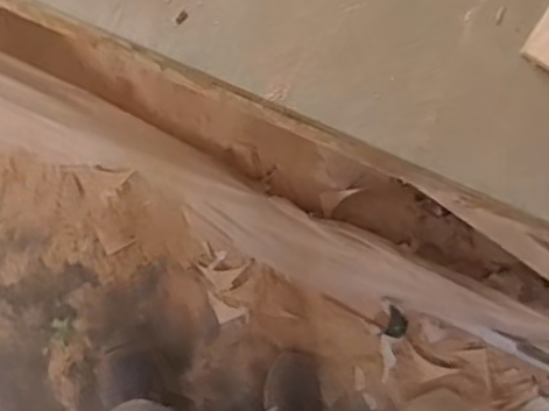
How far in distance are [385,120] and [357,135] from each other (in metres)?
0.034

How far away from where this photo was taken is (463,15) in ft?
2.316

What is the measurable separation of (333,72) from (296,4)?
84 millimetres

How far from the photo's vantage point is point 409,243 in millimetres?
1388

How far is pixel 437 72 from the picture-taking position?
69.8cm

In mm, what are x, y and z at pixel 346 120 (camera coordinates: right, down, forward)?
(71, -88, 688)

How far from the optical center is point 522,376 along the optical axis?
138.7 centimetres

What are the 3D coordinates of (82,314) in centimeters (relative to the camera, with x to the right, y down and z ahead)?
(-39.1, 21.5, 138.5)

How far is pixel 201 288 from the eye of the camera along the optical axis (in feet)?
4.593

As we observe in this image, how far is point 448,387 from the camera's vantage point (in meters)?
1.395

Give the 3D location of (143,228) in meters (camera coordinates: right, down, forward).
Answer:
(-0.272, 0.043, 1.404)

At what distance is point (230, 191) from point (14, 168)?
1.497 ft

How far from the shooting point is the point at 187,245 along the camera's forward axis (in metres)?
1.404

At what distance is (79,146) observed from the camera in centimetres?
136.9

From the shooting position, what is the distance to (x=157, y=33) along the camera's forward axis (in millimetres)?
689
